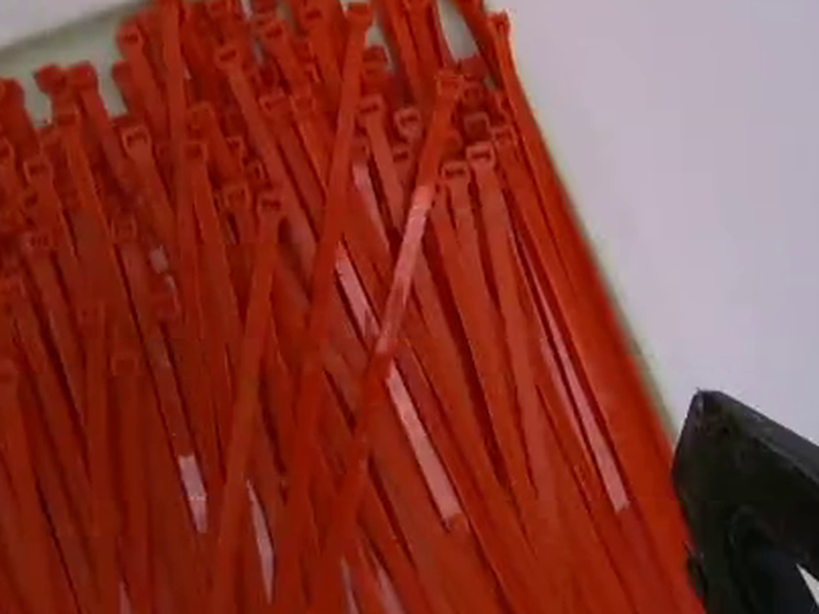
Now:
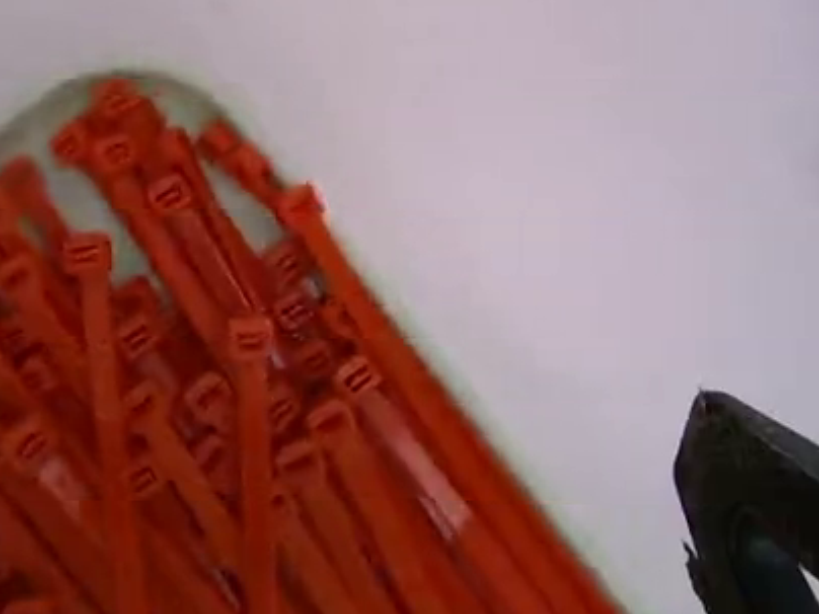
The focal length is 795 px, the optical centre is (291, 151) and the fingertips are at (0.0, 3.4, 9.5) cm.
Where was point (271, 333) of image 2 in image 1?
[460, 88]
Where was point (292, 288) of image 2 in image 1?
[473, 80]
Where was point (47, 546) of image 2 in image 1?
[290, 171]
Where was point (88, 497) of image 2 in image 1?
[322, 150]
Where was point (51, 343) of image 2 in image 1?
[322, 62]
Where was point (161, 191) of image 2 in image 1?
out of view
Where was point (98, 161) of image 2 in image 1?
out of view
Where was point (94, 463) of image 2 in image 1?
[332, 133]
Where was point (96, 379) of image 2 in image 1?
[345, 88]
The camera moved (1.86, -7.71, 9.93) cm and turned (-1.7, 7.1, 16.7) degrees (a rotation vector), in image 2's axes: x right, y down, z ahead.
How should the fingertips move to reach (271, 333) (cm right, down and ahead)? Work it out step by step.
Same point in image 1: (460, 88)
Lens distortion: small
Without the rotation = (460, 88) rotated by (1.7, -7.1, -16.7) degrees = (333, 35)
Parallax in y = 35 - 333 = -298 px
Pixels from centre = 35 - 151 = -116 px
Depth = (focal length × move down - pixels from centre × move ahead) / parallax = (795 × (-7.71) - (-116) × 9.93) / (-298) = (-6129.45 - (-1151.88)) / (-298) = -4977.57 / (-298) = 16.7 cm
Right of the camera = (x - centre x) × depth / focal length = (271 - 291) × 16.7 / 795 = -0.4 cm
Down from the camera = (y - centre y) × depth / focal length = (333 - 151) × 16.7 / 795 = 3.8 cm
Offset = (right, down, depth) - fingertips = (-0.4, 3.8, 16.7) - (0.0, 3.4, 9.5) = (-0.4, 0.4, 7.2) cm
Is that point where the fingertips would close? no
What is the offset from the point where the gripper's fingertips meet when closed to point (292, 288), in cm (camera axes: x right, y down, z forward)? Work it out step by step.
Same point in image 1: (473, 80)
Lens distortion: small
Without the rotation = (473, 80) rotated by (1.7, -7.1, -16.7) degrees = (343, 23)
Parallax in y = 23 - 288 = -265 px
Pixels from centre = 23 - 151 = -128 px
Depth = (focal length × move down - pixels from centre × move ahead) / parallax = (795 × (-7.71) - (-128) × 9.93) / (-265) = (-6129.45 - (-1271.04)) / (-265) = -4858.41 / (-265) = 18.3 cm
Right of the camera = (x - centre x) × depth / focal length = (292 - 291) × 18.3 / 795 = 0.0 cm
Down from the camera = (y - centre y) × depth / focal length = (288 - 151) × 18.3 / 795 = 3.2 cm
Offset = (right, down, depth) - fingertips = (0.0, 3.2, 18.3) - (0.0, 3.4, 9.5) = (0.0, -0.2, 8.8) cm
Is that point where the fingertips would close? no
